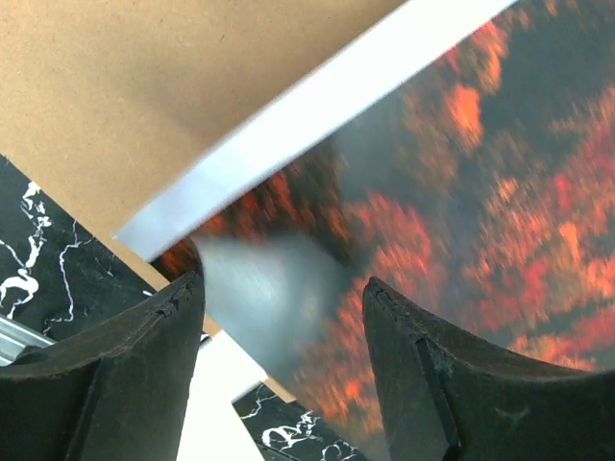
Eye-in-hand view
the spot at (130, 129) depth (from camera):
194 mm
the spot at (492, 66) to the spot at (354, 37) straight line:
54 mm
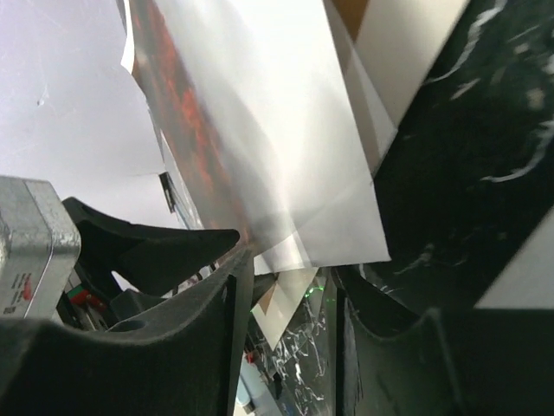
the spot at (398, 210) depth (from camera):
116 mm
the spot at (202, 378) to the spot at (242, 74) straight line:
144 mm
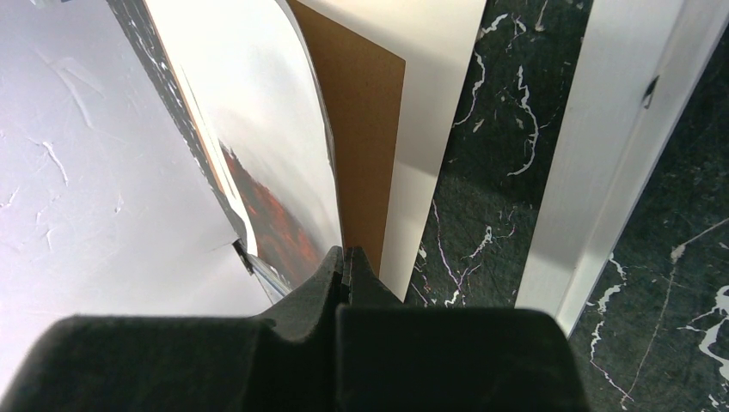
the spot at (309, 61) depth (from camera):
181 mm
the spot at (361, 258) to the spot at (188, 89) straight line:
326 mm
